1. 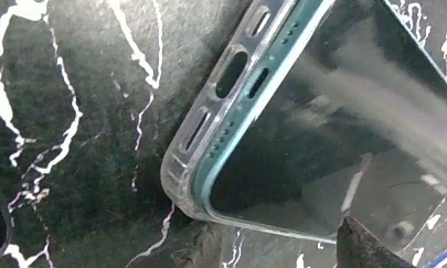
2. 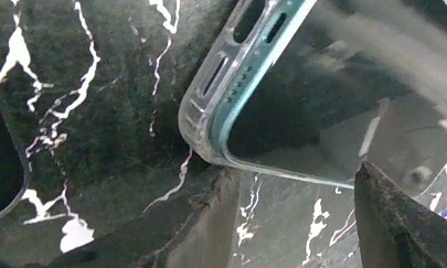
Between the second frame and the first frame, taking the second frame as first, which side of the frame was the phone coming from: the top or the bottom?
the top
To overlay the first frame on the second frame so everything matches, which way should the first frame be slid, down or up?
up
